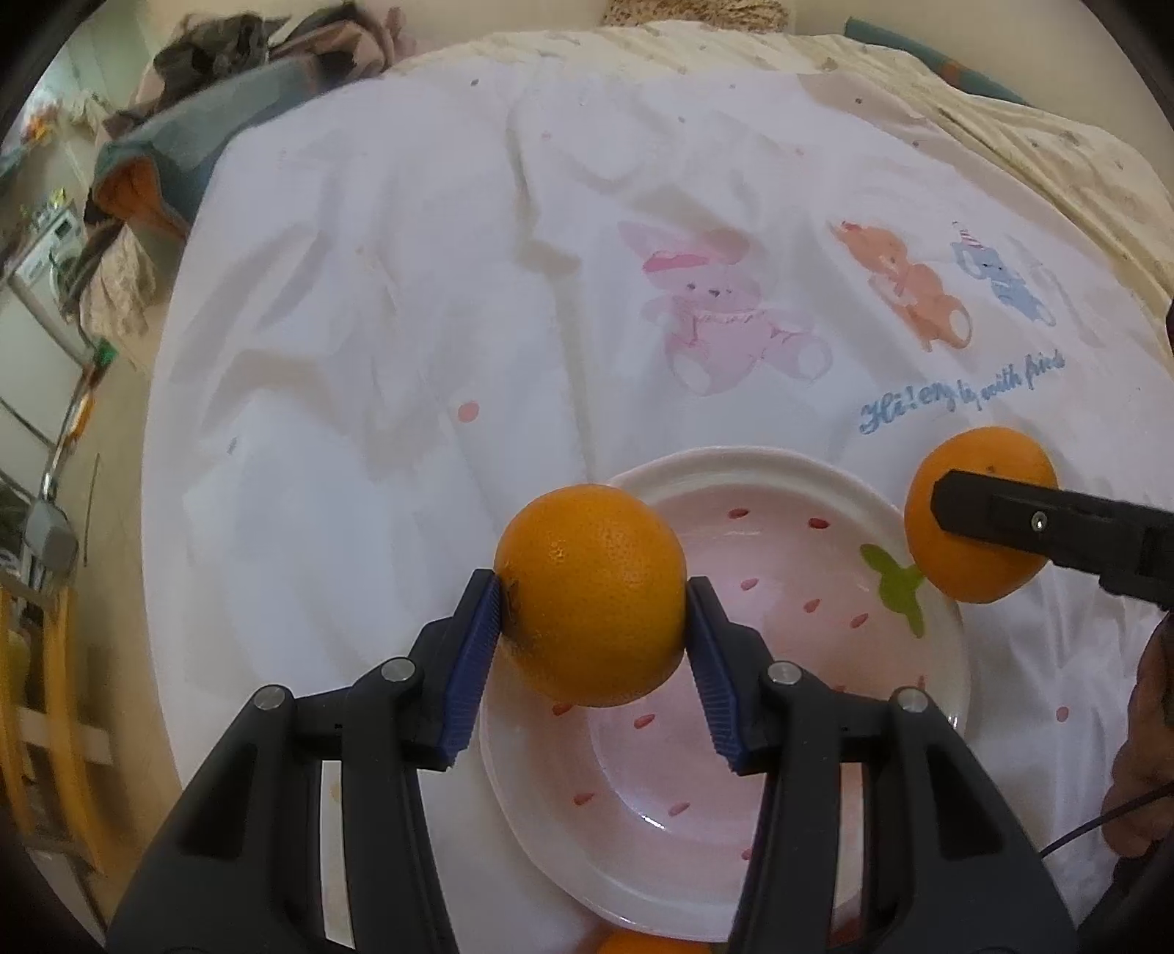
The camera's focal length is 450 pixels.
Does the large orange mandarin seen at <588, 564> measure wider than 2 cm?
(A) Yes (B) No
A
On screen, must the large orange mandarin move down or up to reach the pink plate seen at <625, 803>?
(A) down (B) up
A
